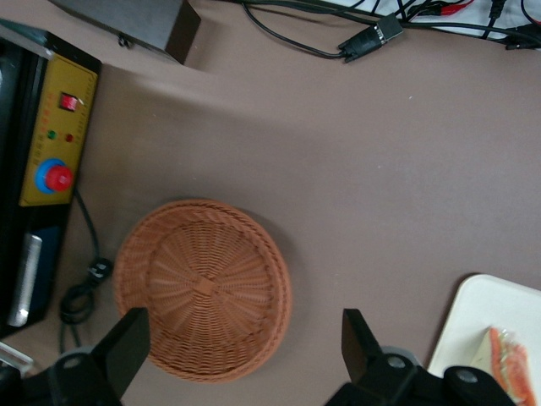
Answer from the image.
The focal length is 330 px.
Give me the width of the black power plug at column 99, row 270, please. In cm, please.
around 3.6cm
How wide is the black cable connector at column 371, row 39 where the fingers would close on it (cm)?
around 3.4cm
